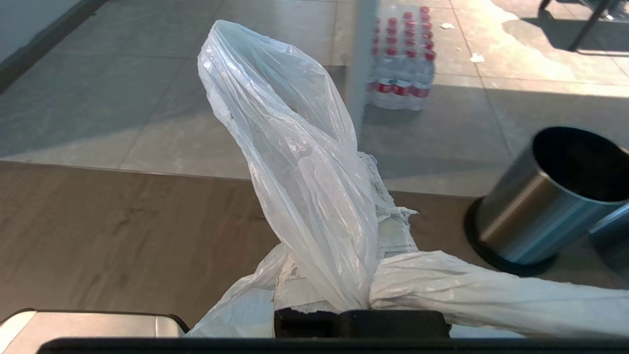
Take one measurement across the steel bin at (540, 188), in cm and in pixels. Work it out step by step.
True size ≈ 21.1 cm
Endpoints: (516, 159), (580, 236)
Size in the image = √((580 - 516)² + (236 - 159)²) = 100 px
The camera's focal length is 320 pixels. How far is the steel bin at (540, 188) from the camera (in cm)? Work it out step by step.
Distance from the camera = focal length × true size / size in the image = 320 × 21.1 / 100 = 67.5 cm
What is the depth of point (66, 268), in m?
0.765
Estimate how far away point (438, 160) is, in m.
1.006
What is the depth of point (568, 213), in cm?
63.2
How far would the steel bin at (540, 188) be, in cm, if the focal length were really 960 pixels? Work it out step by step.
Distance from the camera = focal length × true size / size in the image = 960 × 21.1 / 100 = 202.6 cm
